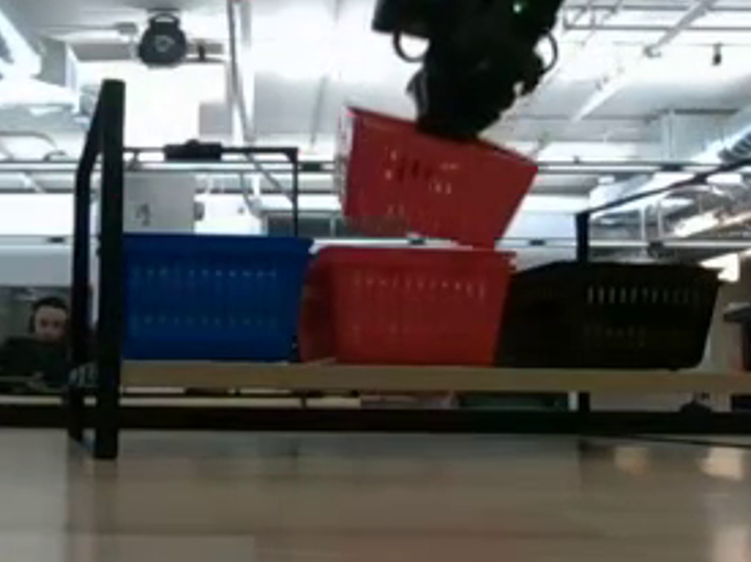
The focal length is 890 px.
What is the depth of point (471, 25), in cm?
52.3
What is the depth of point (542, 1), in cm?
59.0
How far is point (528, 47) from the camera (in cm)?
52.4
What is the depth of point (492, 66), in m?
0.53
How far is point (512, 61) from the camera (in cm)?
52.4
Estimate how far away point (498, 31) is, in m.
0.52
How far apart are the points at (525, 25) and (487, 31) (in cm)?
8.3
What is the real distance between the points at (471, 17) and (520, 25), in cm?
8.2
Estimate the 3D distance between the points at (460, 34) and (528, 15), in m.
0.09
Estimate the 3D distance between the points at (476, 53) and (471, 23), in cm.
1.8
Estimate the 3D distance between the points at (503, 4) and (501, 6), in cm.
0.2
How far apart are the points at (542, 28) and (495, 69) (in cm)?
10.0
